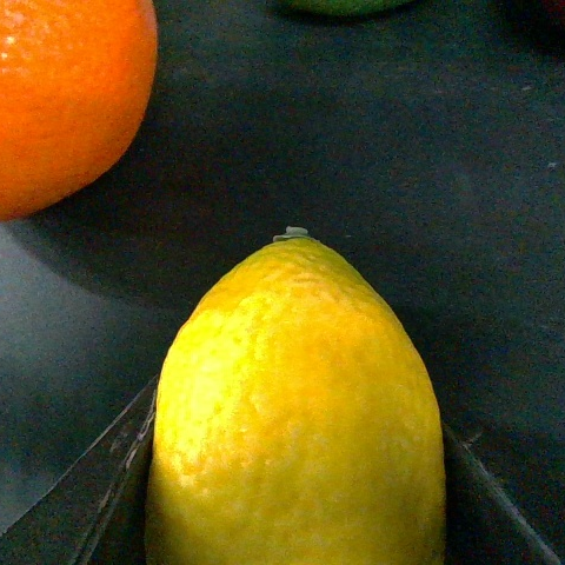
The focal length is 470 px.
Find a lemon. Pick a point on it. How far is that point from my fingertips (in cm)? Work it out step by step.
Where the fingertips would meet: pixel (283, 393), depth ≈ 10.0 cm
Lemon: pixel (294, 412), depth ≈ 6.5 cm
Ahead = object depth - fingertip depth = 6.5 - 10.0 = -3.5 cm
Right of the fingertips ≈ -0.1 cm
Down from the fingertips ≈ -0.5 cm
Distance = √(ahead² + right² + down²) = √((-3.5)² + (-0.1)² + (-0.5)²) = 3.5 cm
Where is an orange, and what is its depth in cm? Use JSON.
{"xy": [1, 94], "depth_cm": 8.7}
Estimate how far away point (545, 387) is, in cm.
11.5
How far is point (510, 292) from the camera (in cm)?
12.2
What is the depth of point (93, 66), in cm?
9.3
